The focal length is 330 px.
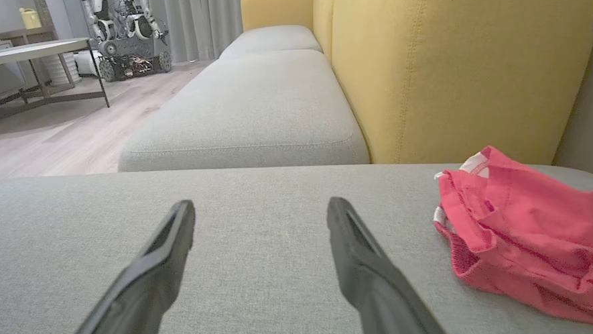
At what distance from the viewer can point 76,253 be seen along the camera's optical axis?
0.328 meters

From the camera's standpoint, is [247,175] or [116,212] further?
[247,175]

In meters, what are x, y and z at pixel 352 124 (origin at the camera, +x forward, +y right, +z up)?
(0.775, 0.125, 0.096)

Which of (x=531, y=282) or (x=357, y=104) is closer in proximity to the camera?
(x=531, y=282)

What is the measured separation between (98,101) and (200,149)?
87.17 inches

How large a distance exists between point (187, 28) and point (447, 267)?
12.896ft

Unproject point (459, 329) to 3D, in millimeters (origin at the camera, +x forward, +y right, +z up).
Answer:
(253, 122, -122)

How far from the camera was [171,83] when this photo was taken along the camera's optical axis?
2793 mm

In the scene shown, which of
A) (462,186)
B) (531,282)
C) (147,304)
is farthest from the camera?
(462,186)

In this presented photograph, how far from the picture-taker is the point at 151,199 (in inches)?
16.66

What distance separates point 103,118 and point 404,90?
6.652ft

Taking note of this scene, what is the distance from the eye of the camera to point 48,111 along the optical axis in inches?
89.62

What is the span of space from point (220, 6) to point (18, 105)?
86.24 inches

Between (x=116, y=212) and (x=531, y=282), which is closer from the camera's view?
(x=531, y=282)

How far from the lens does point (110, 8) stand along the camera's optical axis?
3300 millimetres

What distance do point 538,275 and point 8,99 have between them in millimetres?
3471

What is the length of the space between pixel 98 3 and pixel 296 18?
2089mm

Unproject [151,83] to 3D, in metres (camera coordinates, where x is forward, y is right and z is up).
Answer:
(2.852, -1.300, 0.750)

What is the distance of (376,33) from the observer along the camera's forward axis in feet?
2.329

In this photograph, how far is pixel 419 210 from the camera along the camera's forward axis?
15.17 inches

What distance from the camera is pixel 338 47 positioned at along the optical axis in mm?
1299

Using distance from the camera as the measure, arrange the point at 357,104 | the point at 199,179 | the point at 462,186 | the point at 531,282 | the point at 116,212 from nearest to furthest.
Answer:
the point at 531,282 < the point at 462,186 < the point at 116,212 < the point at 199,179 < the point at 357,104

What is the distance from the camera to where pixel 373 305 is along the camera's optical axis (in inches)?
3.01
